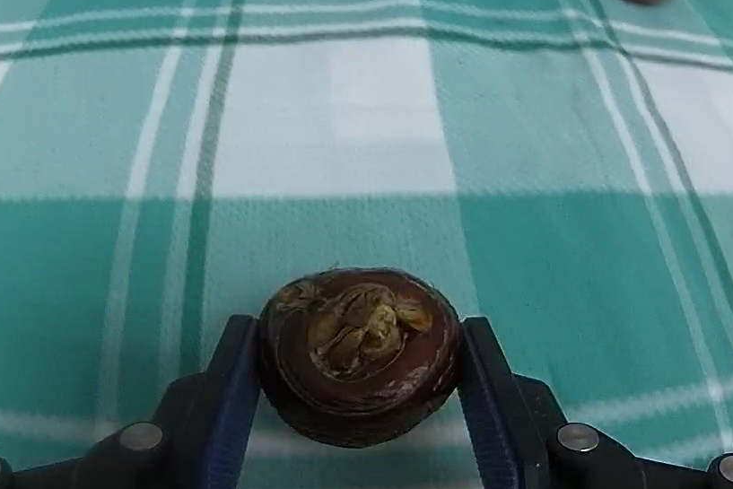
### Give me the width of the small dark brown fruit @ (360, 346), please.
around 3.7 centimeters

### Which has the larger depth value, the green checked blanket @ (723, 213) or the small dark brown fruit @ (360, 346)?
the green checked blanket

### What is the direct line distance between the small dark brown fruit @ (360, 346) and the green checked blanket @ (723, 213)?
around 15.8 centimeters

